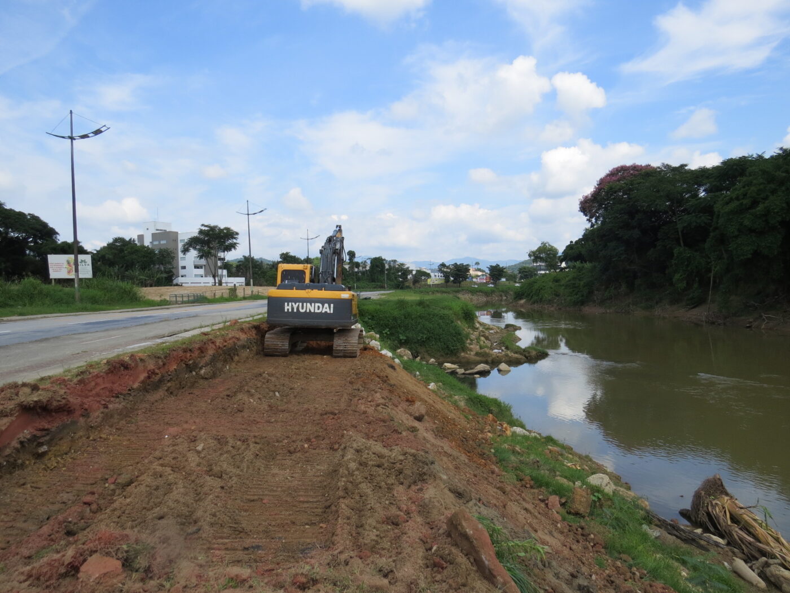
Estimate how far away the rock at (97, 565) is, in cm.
262.1
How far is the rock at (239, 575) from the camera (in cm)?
267.4
